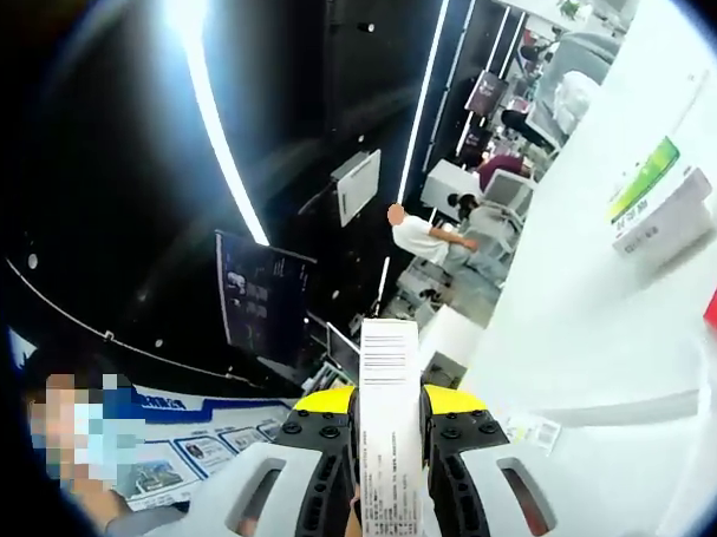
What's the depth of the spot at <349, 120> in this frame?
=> about 2.83 meters
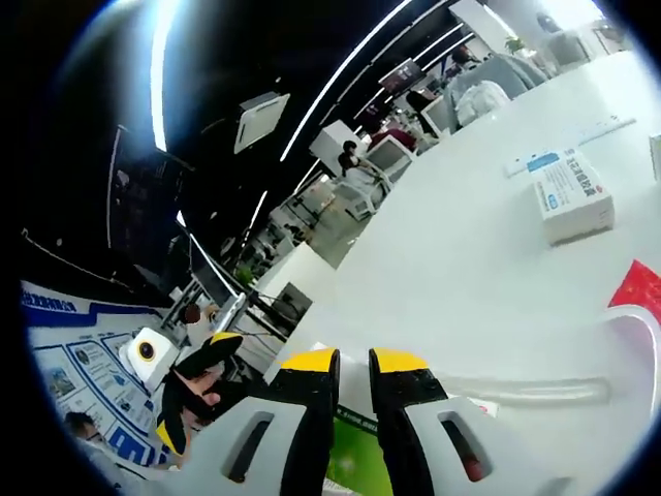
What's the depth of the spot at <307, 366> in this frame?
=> about 0.09 meters
